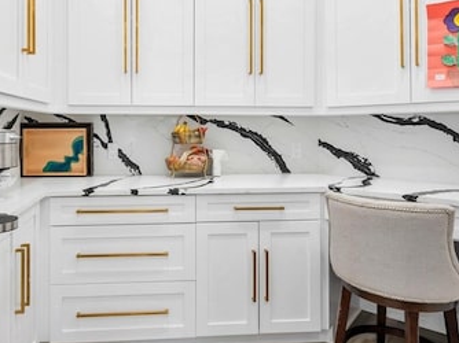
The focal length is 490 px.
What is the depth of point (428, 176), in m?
2.78
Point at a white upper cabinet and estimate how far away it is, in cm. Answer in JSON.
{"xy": [417, 4], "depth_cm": 252.4}
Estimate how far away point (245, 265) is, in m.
2.54
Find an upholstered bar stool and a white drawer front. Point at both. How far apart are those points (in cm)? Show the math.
Upholstered bar stool: at (399, 280), depth: about 205.8 cm
White drawer front: at (121, 312), depth: about 249.7 cm
Difference in the image plane: about 124.4 cm
Depth difference = 249.7 - 205.8 = 43.9 cm
Distance = sqrt(difference in the image plane^2 + depth difference^2) = sqrt(124.4^2 + 43.9^2) = 131.9 cm
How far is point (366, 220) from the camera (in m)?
2.09
